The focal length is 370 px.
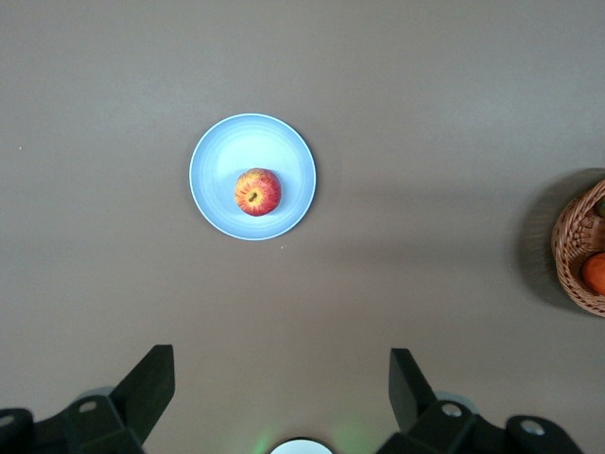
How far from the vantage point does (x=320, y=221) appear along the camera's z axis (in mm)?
618

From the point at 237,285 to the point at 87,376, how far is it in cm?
34.4

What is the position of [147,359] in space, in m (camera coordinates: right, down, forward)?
(-0.058, 0.048, 0.135)

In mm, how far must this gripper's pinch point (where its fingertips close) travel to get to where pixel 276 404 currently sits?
596

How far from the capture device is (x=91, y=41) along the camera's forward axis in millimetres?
556

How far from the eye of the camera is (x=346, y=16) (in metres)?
0.549

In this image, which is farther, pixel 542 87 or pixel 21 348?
pixel 21 348

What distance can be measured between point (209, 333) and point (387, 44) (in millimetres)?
567

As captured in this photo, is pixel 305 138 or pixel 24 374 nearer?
pixel 305 138

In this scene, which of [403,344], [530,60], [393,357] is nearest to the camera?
[393,357]

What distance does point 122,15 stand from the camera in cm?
54.8

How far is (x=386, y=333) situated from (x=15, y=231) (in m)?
0.669

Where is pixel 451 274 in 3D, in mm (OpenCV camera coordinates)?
(255, 76, 638)

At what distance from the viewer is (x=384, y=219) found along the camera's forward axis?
61.7cm

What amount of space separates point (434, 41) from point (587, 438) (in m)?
0.791

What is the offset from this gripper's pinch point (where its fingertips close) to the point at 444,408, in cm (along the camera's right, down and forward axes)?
(5.1, -1.0, -5.7)

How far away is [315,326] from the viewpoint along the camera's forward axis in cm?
66.0

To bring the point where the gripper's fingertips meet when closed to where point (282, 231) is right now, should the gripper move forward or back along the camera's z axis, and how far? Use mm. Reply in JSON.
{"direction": "forward", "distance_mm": 431}

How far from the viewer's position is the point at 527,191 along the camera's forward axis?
23.86 inches

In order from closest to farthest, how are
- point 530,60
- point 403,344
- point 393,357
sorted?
point 393,357 → point 530,60 → point 403,344

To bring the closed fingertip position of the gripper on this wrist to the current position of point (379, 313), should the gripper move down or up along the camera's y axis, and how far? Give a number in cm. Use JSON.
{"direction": "down", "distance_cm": 8.5}

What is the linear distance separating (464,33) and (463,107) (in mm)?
108

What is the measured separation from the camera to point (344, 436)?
27.98 inches

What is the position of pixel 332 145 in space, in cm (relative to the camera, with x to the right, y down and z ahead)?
(4.3, -13.8, 59.0)

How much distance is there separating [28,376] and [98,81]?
0.555m

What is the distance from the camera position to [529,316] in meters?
0.656

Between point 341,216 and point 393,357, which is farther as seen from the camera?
point 341,216
